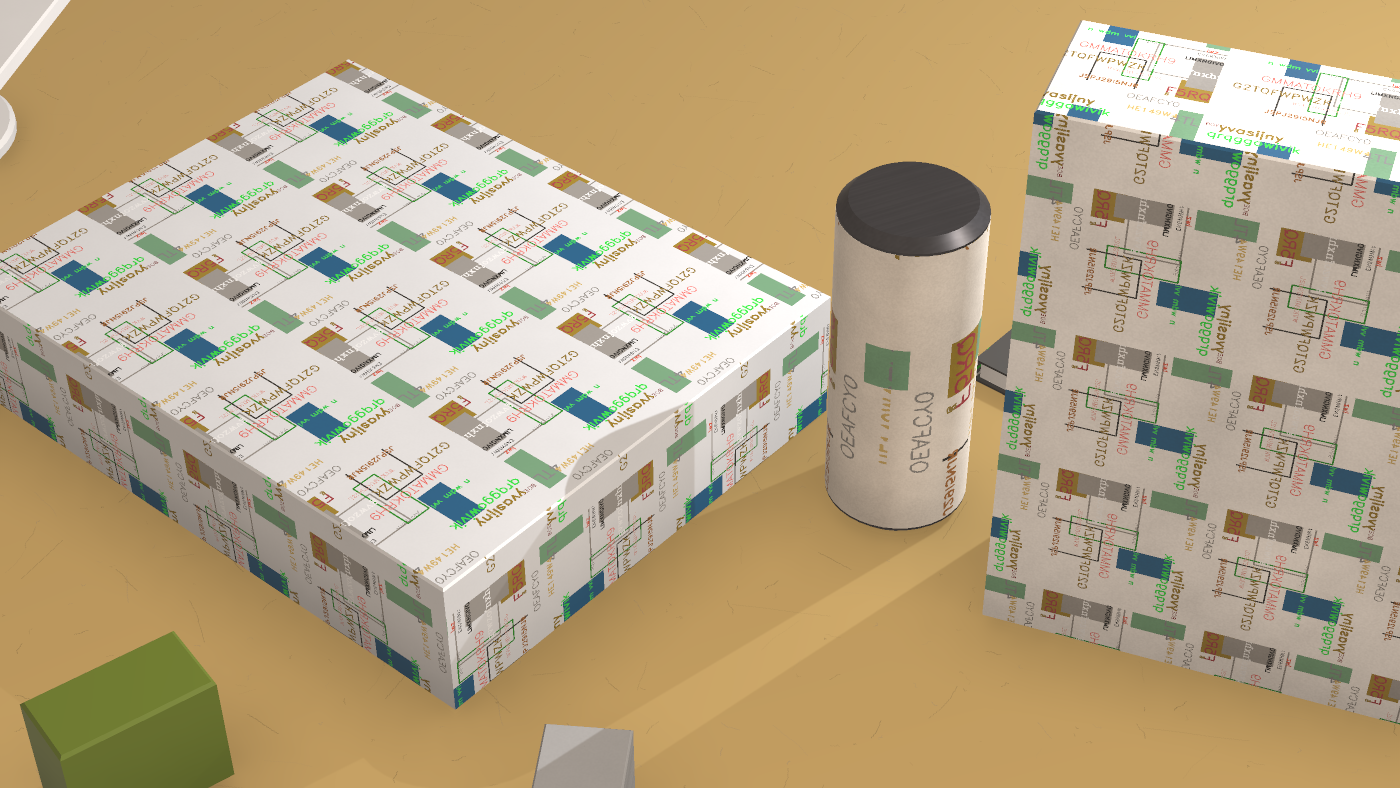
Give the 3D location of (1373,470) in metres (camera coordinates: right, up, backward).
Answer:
(0.210, -0.024, -0.730)

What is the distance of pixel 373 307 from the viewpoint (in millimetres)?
877

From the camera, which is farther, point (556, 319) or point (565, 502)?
point (556, 319)

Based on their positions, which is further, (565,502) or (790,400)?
(790,400)

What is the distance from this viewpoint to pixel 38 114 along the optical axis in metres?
1.085

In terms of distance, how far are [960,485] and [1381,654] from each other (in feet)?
0.543

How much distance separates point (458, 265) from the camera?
2.944ft

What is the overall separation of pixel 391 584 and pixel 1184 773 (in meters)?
0.271

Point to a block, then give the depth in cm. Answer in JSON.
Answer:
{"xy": [132, 724], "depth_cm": 73.4}

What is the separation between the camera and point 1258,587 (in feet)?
2.548

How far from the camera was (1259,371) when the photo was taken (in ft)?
2.373

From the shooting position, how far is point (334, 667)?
0.814 m

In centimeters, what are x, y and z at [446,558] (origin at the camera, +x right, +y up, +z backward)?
(-8.4, -5.4, -77.3)

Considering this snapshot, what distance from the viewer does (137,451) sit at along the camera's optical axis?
0.861 meters

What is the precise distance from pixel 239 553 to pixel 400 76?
1.099 ft

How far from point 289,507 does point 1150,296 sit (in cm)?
30.0

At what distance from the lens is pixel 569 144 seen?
1.064 metres

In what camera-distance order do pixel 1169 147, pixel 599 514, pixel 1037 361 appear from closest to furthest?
pixel 1169 147 → pixel 1037 361 → pixel 599 514
